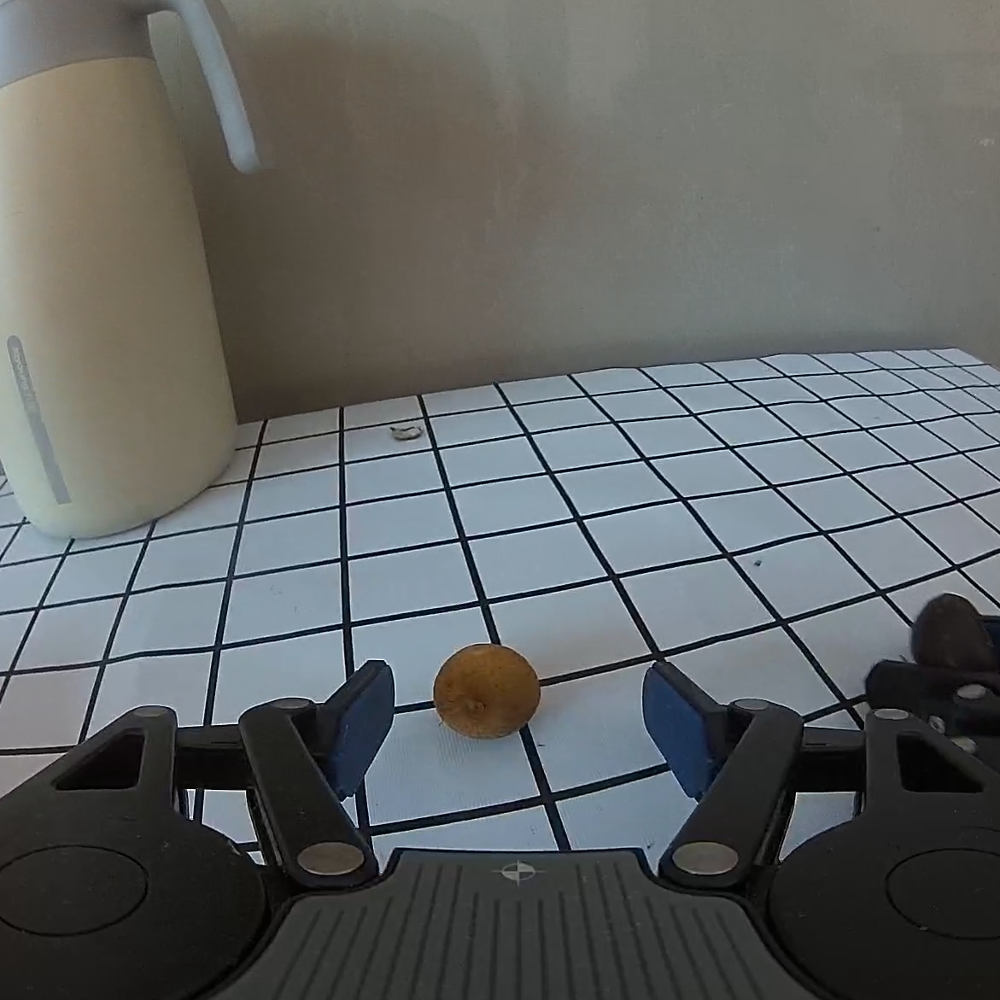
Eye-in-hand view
The estimated width of the tan fruit is 1.1 inches.
The camera's distance to the tan fruit comes out to 6.3 inches.
